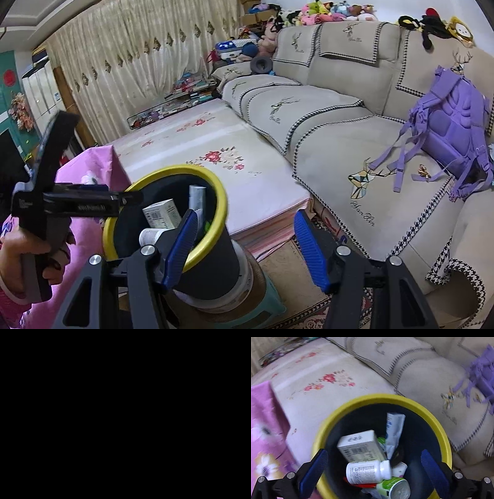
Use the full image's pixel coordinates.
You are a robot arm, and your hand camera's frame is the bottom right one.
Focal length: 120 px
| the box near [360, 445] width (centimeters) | 7.3 |
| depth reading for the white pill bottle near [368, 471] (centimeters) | 20.0 |
